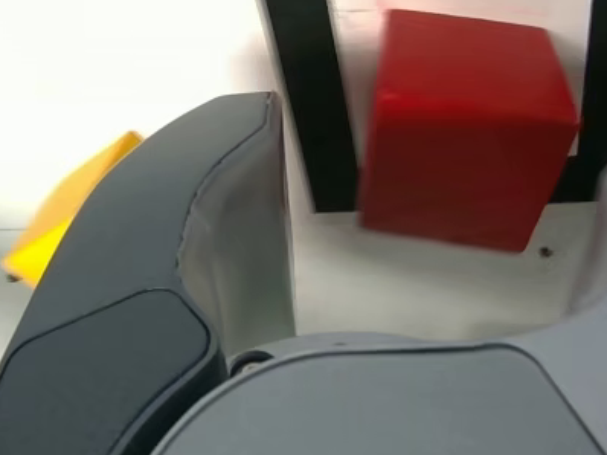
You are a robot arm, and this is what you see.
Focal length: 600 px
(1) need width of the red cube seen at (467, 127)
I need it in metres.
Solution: 0.040 m wide.
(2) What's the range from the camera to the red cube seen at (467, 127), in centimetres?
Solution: That's 12.0 cm.
